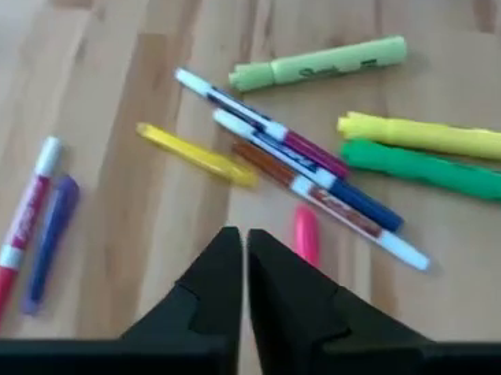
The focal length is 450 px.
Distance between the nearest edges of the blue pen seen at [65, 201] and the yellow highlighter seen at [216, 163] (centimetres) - 5.4 cm
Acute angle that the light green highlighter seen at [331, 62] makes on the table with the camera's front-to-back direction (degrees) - 74 degrees
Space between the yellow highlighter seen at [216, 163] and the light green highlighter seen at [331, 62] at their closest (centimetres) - 4.8 cm
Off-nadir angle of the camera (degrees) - 22 degrees
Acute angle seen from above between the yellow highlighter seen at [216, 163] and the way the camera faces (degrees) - 67 degrees
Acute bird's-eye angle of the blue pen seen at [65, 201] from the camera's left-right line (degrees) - 84 degrees
